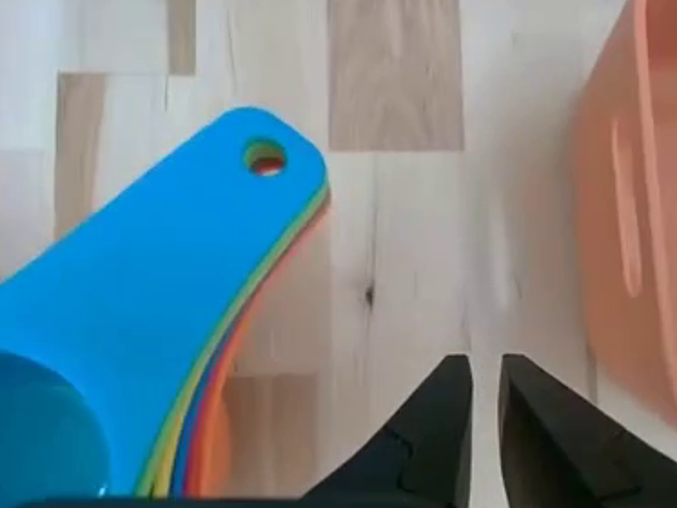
the camera and pixel (153, 53) less than 5 in apart?
No
Compare the depth of pixel (539, 376) and pixel (360, 4). Which is farther?
pixel (360, 4)
Estimate the real-world distance between pixel (539, 376) and pixel (104, 146). (Unit: inches) Digits only.
6.5
If I'm looking through this camera, how far away is pixel (474, 195)? (Unit: inches) Digits only.
7.7
